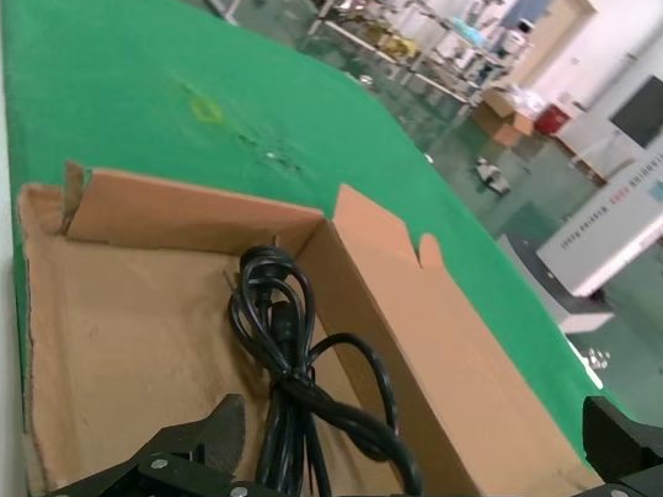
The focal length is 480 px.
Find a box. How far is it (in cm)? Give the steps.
Pixel: (496, 117)
Opposite edges: (482, 99), (519, 138)
Size in the image = √((519 − 482)² + (138 − 99)²) = 54 px
Physical size ≈ 62.1 cm
Distance = focal length × physical size / size in the image = 480 × 62.1 / 54 = 552.0 cm
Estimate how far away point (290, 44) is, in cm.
366.7
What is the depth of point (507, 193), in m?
4.059
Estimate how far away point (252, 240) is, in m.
0.365
